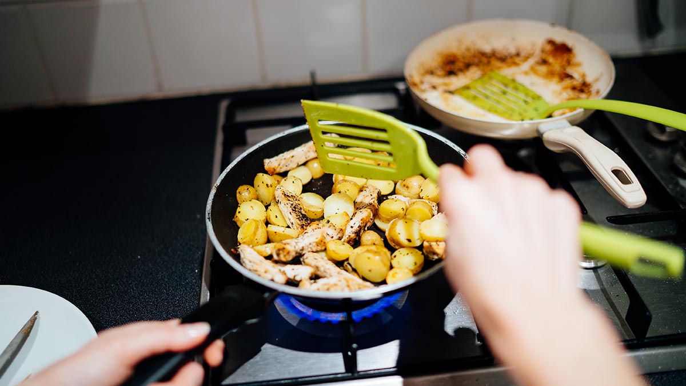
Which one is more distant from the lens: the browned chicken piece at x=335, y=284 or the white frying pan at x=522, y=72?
the white frying pan

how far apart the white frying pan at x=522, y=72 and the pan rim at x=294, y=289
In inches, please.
about 21.3 inches

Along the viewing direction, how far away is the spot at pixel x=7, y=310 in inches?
about 29.8 inches

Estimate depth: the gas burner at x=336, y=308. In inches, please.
about 29.7 inches

